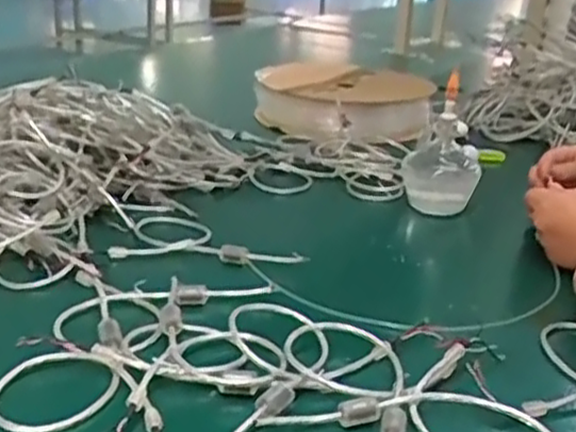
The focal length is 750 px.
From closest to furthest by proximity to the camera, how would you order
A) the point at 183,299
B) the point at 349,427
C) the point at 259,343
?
1. the point at 349,427
2. the point at 259,343
3. the point at 183,299

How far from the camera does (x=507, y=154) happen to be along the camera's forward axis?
3.655 feet

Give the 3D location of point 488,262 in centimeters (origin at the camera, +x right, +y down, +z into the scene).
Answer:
(24.7, 5.7, 92.2)

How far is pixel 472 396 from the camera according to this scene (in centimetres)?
50.4

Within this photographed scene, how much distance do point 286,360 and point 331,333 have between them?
57 millimetres

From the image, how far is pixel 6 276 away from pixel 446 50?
161.3 cm

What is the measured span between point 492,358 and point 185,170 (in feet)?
1.48

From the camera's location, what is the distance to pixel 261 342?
1.864ft

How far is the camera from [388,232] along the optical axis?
2.897 feet

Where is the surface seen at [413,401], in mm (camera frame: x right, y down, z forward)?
(84, 124, 499)

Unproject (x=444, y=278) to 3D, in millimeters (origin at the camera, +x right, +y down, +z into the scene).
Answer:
(187, 74, 894)

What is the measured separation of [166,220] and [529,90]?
0.69 meters

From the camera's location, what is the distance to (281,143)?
103.2cm

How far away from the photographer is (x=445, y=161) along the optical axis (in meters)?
0.85

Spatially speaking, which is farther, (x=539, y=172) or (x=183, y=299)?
(x=539, y=172)

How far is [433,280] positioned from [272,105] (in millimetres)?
411

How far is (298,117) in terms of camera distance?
1131 millimetres

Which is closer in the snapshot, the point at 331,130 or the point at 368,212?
the point at 368,212

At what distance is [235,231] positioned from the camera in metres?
0.90

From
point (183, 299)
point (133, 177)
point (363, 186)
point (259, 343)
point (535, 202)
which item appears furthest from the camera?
point (363, 186)

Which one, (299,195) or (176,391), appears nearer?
(176,391)

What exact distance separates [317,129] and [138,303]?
0.57 m

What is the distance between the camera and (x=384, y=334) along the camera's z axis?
603 millimetres
